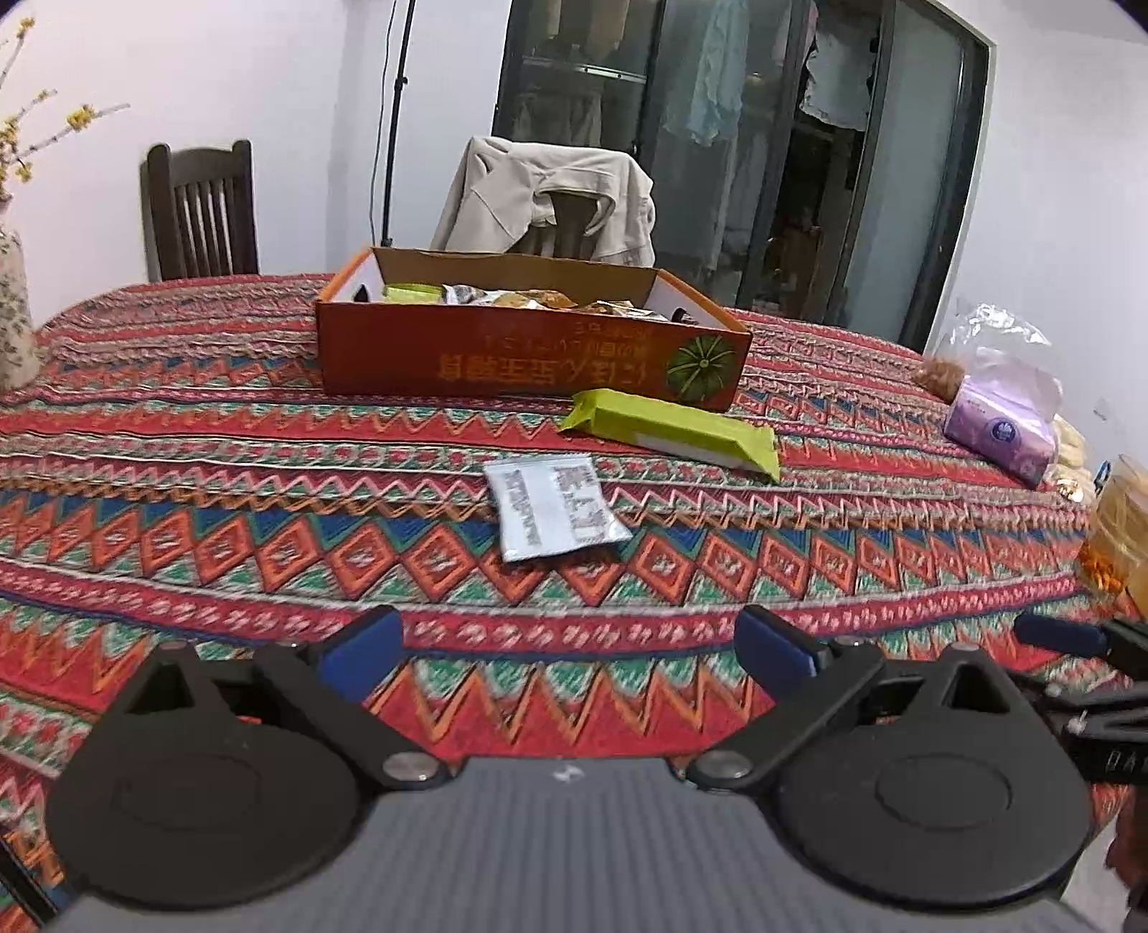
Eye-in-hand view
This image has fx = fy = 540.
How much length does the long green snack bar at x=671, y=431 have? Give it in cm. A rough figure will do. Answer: around 15 cm
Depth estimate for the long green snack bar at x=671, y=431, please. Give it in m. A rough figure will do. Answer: 0.35 m.
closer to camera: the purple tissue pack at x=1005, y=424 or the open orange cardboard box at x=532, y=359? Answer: The open orange cardboard box is in front.
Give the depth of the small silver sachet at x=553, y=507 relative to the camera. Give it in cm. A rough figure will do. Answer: That's 27 cm.
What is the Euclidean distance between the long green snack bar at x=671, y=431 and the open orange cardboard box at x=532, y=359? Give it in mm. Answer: I get 112 mm.
